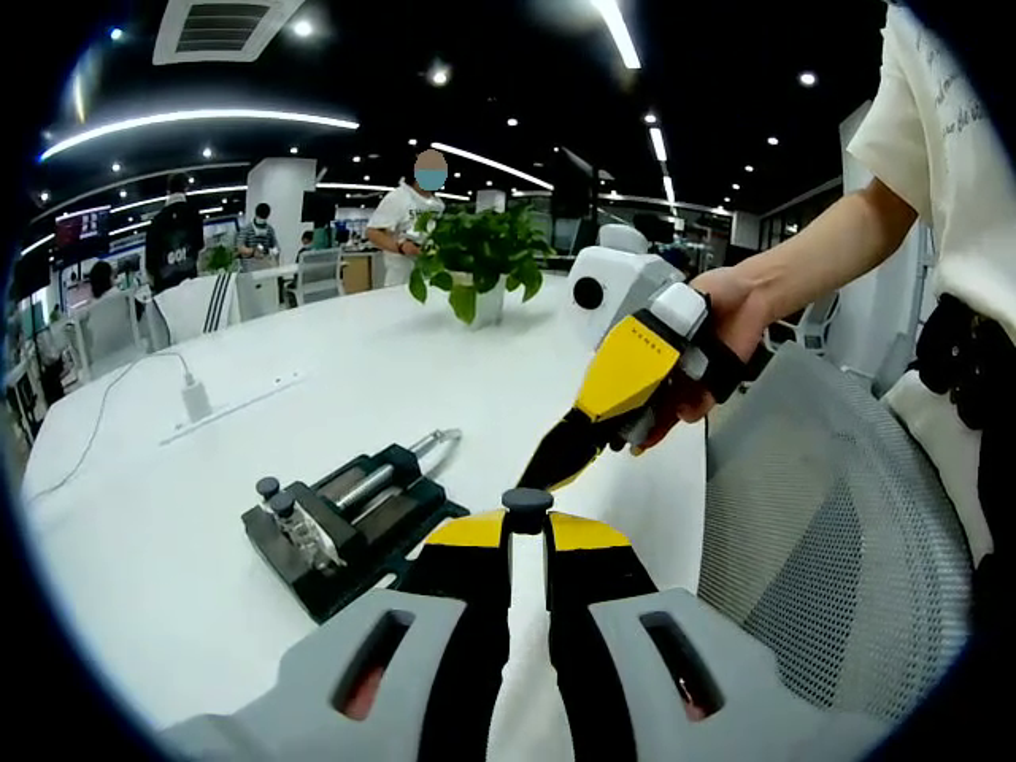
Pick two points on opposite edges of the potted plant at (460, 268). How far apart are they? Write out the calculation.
True size ≈ 28.2 cm
Edge pixels: (413, 272), (537, 263)
Size in pixels = √((537 − 413)² + (272 − 263)²) = 124 px
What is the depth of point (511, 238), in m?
0.695
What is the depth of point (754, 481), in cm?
24.0
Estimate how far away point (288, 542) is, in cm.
14.9
